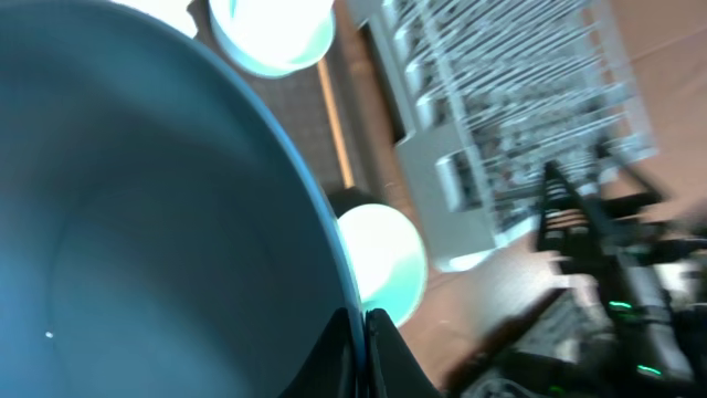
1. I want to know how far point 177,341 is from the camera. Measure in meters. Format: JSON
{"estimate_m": 0.141}
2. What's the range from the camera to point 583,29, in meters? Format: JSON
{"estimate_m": 0.668}
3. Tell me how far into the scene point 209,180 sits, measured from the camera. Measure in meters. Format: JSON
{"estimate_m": 0.126}
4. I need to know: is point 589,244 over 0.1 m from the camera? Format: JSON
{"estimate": true}
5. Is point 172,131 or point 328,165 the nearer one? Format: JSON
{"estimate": "point 172,131"}
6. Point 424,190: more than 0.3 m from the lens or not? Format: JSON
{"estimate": true}
